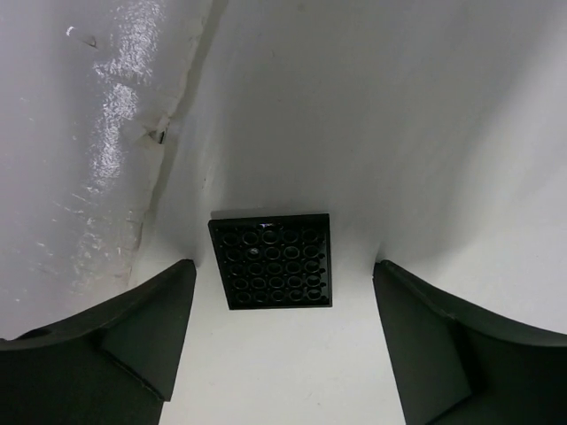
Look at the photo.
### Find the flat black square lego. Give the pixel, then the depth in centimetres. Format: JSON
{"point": [271, 260], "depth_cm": 14.4}

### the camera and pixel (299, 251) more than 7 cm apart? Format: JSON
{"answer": true}

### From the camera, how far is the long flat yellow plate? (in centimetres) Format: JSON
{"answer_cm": null}

